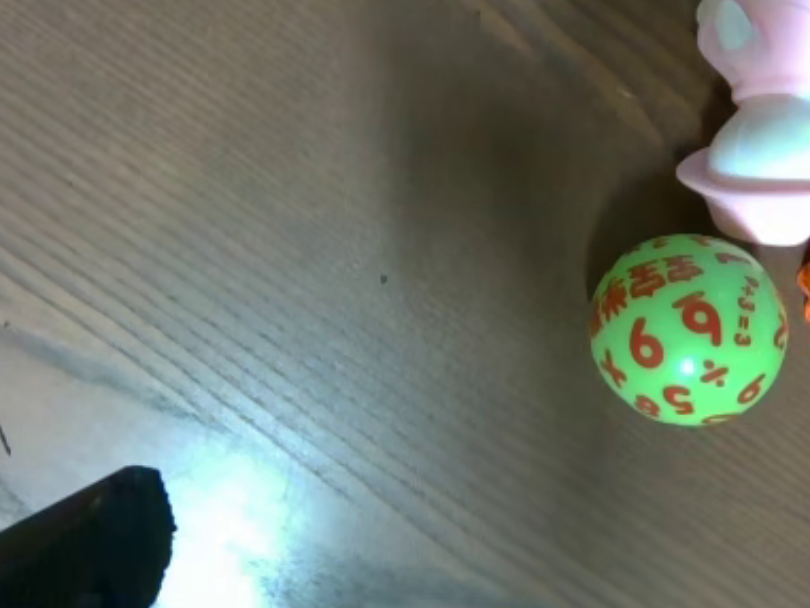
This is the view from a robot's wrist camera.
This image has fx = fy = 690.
Q1. Which side of the pink-and-white duck-like toy at (x=781, y=13) do I put my fingers on to slide it farther from the gripper, right or left, in the camera view?
A1. left

Q2. Nudging the pink-and-white duck-like toy at (x=781, y=13) sideways with fingers on its left side in the camera's view: away from the gripper or toward the gripper?
A2. away from the gripper

Q3. If someone slid the green ball at (x=689, y=315) farther out on the gripper's same side, would it move left or right as seen by the camera?
A3. right

Q4. From the camera's view, which way should the gripper move to get away from the green ball at (x=689, y=315): right or left?
A4. left

